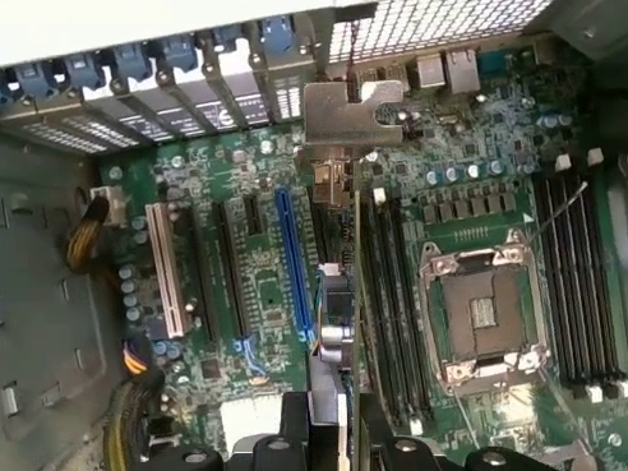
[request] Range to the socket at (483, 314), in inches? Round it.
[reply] approximately 13 inches
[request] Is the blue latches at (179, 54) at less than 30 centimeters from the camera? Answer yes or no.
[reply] yes
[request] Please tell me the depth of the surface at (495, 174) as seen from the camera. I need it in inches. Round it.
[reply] approximately 13 inches
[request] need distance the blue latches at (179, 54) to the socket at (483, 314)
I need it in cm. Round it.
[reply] approximately 24 centimeters
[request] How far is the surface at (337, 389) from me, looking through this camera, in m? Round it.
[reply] approximately 0.14 meters
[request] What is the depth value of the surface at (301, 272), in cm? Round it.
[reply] approximately 32 centimeters
